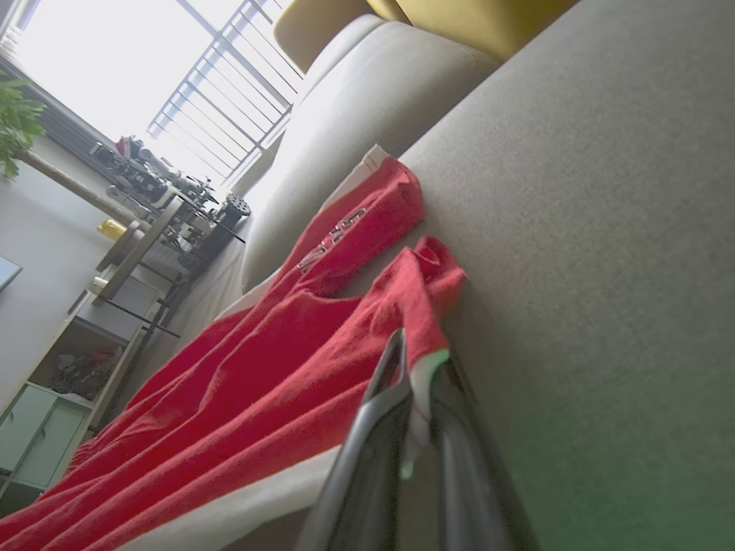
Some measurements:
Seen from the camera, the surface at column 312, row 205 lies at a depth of 60 cm.
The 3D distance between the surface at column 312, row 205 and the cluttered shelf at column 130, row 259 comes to 180 cm.
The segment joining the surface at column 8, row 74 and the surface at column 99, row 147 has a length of 108 cm.
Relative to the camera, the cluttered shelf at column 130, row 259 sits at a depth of 202 cm.
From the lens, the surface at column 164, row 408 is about 24 cm away.
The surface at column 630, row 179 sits 14 cm from the camera.
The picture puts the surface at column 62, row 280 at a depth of 248 cm.
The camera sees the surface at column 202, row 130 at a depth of 307 cm.
